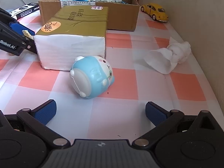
| the blue plush toy seen at [92, 76] est. width | 0.046 m |
